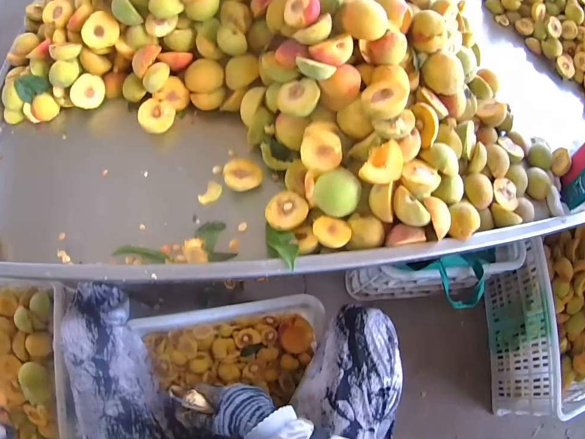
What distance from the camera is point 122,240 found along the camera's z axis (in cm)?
51.5

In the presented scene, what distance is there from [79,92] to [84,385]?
510mm

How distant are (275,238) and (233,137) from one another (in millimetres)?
202

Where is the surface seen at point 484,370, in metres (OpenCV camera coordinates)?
(0.544, 0.426, 0.872)

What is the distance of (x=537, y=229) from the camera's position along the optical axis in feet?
1.76

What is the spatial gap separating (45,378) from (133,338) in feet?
0.78

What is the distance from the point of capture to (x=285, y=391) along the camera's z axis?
0.65 metres

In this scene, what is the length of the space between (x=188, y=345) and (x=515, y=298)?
0.80 meters

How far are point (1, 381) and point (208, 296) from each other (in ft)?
1.78

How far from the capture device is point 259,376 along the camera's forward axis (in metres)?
0.63

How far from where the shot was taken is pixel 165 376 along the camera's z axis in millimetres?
619

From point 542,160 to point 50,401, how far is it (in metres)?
1.10

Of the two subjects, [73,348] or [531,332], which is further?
[531,332]

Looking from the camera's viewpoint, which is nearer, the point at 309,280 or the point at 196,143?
the point at 196,143

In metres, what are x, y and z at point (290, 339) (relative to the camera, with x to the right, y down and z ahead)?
(0.002, 0.219, 0.652)

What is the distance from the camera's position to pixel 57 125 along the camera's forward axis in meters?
0.59

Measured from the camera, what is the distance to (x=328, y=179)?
0.50 meters

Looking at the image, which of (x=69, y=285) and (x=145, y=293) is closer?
(x=69, y=285)

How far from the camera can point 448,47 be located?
0.55 meters

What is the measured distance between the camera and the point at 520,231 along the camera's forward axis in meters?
0.53

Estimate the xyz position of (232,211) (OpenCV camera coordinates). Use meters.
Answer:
(-0.091, -0.012, 0.558)

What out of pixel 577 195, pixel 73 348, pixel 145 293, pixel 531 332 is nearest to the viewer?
pixel 73 348

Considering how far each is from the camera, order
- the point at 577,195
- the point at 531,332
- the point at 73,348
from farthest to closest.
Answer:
the point at 531,332
the point at 577,195
the point at 73,348
